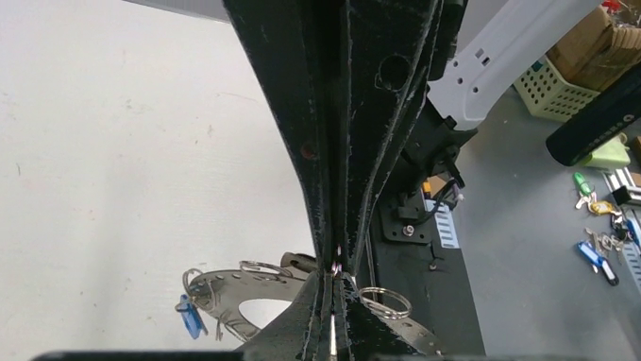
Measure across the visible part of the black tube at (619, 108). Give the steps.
Actual size ≈ 6.5 cm
Edges: (606, 89), (630, 123)
Size in the image = √((630 - 606)² + (123 - 89)²) = 42 px
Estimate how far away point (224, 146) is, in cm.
49.3
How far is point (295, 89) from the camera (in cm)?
11.0
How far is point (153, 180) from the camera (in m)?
0.441
